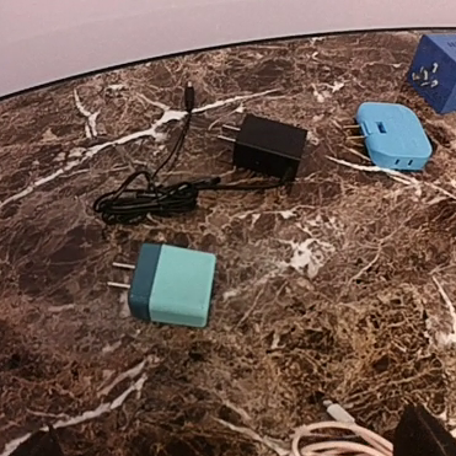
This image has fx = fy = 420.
To push the black adapter at (268, 146) away from the dark blue cube adapter at (451, 70), should I put my hand on the right or left side of the black adapter at (268, 146), as seen from the camera?
Answer:
Right
Swinging the camera to the right, is the dark blue cube adapter at (451, 70) lost from view earlier or later than the middle of the current shot?
Answer:
Later
To nest the light blue plug at (393, 134) onto the black adapter at (268, 146), which horizontal direction must the light blue plug at (393, 134) move as the camera sees it: right or left?
Answer:
Left
If this photo were turned upside down, which would then appear lower in it: the black adapter at (268, 146) or the dark blue cube adapter at (451, 70)?
Answer:
The dark blue cube adapter
To push the light blue plug at (393, 134) off the nearer of the photo's left and right edges, which side of it do I poke, left or right?
Answer:
Left
